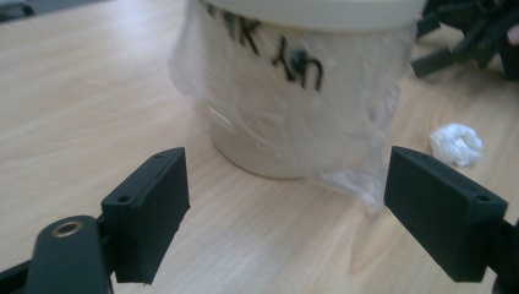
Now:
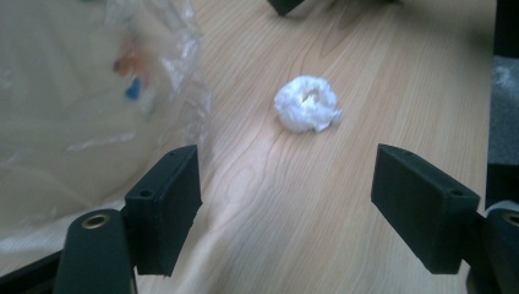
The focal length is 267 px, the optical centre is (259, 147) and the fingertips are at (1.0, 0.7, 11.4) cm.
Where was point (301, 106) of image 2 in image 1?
[455, 144]
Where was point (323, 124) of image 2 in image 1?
[464, 161]
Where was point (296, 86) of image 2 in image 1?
[452, 129]
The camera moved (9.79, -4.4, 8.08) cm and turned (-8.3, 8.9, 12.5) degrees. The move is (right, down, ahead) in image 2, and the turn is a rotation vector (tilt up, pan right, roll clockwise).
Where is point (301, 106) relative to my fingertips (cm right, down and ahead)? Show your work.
Match in image 1: (455, 144)
Lens distortion: small
Corrected for the turn = (455, 144) rotated by (8.3, -8.9, -12.5) degrees = (392, 72)
Disparity in x = 392 - 301 = 91 px
Pixels from centre = 392 - 259 = 133 px
Depth = (focal length × move right - pixels from centre × move ahead) / disparity = (267 × 9.79 - 133 × 8.08) / 91 = (2613.93 - 1074.64) / 91 = 1539.29 / 91 = 16.9 cm
Right of the camera = (x - centre x) × depth / focal length = (301 - 259) × 16.9 / 267 = 2.7 cm
Down from the camera = (y - centre y) × depth / focal length = (106 - 147) × 16.9 / 267 = -2.6 cm
From the fingertips = (right, down, depth) - fingertips = (2.7, -2.6, 16.9) - (1.0, 0.7, 11.4) = (1.7, -3.3, 5.5) cm
Between the fingers? no
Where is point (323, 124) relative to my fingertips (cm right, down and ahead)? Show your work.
Match in image 1: (464, 161)
Lens distortion: small
Corrected for the turn = (464, 161) rotated by (8.3, -8.9, -12.5) degrees = (402, 86)
Disparity in x = 402 - 323 = 79 px
Pixels from centre = 402 - 259 = 143 px
Depth = (focal length × move right - pixels from centre × move ahead) / disparity = (267 × 9.79 - 143 × 8.08) / 79 = (2613.93 - 1155.44) / 79 = 1458.49 / 79 = 18.5 cm
Right of the camera = (x - centre x) × depth / focal length = (323 - 259) × 18.5 / 267 = 4.4 cm
Down from the camera = (y - centre y) × depth / focal length = (124 - 147) × 18.5 / 267 = -1.6 cm
From the fingertips = (right, down, depth) - fingertips = (4.4, -1.6, 18.5) - (1.0, 0.7, 11.4) = (3.4, -2.3, 7.1) cm
Between the fingers? no
